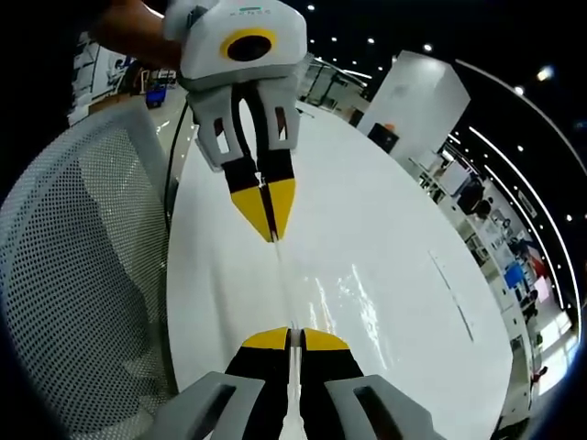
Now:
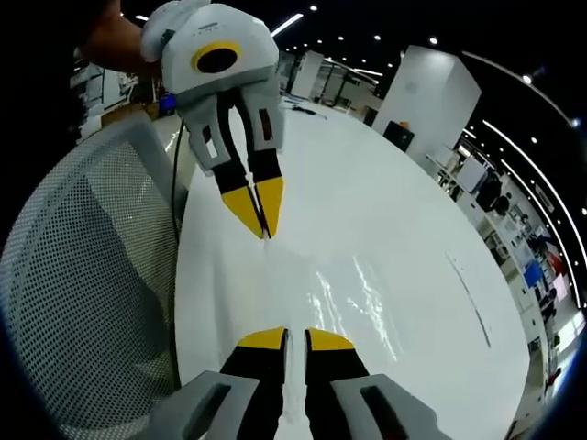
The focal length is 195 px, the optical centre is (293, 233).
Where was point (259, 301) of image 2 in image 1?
[255, 301]
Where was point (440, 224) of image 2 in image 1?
[424, 226]
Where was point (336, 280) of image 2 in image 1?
[329, 280]
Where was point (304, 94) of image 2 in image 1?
hidden
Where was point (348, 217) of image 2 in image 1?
[338, 218]
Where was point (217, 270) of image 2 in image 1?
[211, 270]
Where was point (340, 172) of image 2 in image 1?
[329, 172]
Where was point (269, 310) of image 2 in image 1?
[265, 311]
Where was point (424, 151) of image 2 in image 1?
[407, 154]
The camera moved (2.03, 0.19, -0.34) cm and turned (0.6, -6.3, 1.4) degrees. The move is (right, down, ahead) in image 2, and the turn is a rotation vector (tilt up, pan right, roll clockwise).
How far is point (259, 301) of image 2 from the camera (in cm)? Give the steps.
In image 1: (255, 301)
Lens distortion: small
Without the rotation = (255, 301) rotated by (-0.6, 6.3, -1.4) degrees = (278, 303)
Parallax in x = 278 - 259 = 19 px
Pixels from centre = 278 - 293 = -15 px
Depth = (focal length * move right - pixels from centre * move ahead) / parallax = (195 * 2.03 - (-15) * (-0.34)) / 19 = (395.85 - 5.1) / 19 = 390.75 / 19 = 20.6 cm
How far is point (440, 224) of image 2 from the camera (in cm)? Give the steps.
In image 1: (424, 226)
Lens distortion: too large to triangulate
Depth ≈ 51.6 cm
